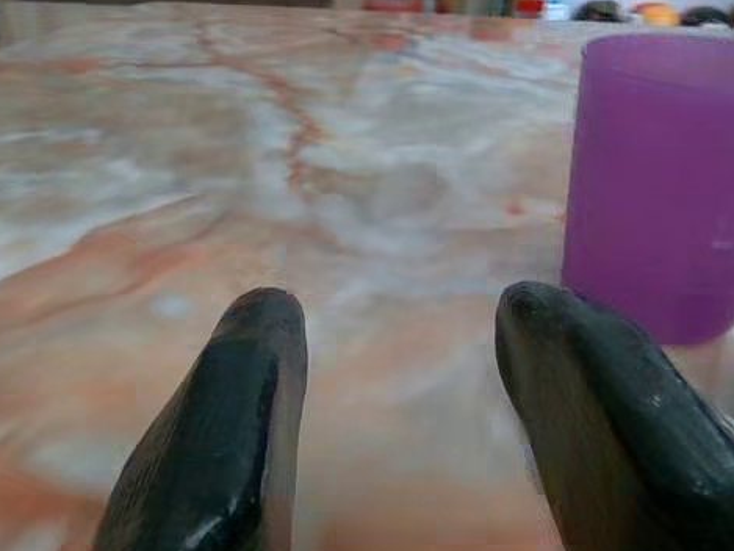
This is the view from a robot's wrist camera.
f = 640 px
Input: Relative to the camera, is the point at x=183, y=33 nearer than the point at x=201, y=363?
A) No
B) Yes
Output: A
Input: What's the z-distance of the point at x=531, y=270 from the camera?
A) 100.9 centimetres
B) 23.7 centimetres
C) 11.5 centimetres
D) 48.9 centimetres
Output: B
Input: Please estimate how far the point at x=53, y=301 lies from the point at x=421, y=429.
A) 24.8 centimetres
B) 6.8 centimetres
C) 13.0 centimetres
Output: C
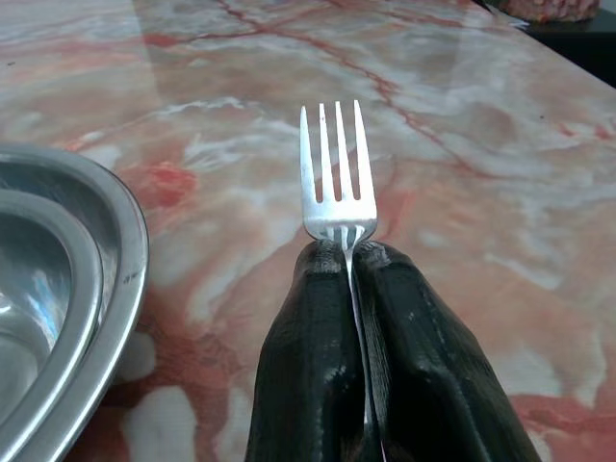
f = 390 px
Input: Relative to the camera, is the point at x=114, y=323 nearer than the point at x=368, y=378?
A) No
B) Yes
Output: A
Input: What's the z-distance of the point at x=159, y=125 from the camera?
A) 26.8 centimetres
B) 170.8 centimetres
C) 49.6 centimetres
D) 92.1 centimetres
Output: A
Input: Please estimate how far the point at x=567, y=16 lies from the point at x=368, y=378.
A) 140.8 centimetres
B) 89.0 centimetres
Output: A
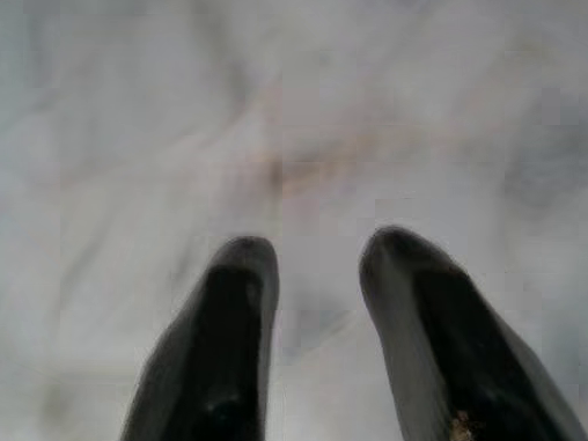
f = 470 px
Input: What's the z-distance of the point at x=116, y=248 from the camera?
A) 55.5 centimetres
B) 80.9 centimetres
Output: B
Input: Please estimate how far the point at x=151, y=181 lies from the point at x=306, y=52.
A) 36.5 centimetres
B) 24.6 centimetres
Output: A
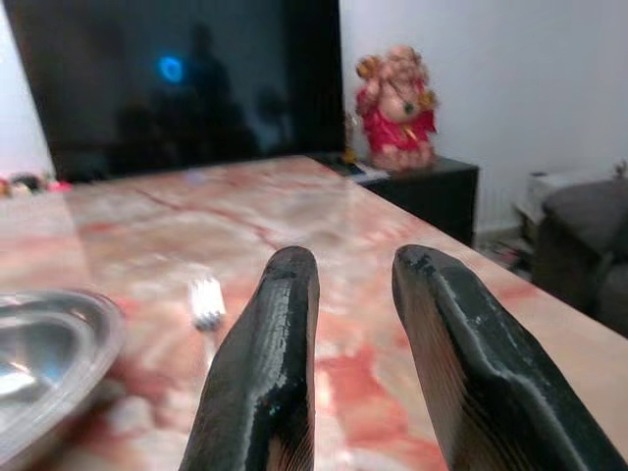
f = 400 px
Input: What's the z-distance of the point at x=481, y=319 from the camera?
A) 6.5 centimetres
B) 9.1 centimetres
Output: A
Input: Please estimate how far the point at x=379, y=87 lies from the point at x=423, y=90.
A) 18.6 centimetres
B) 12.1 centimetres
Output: A
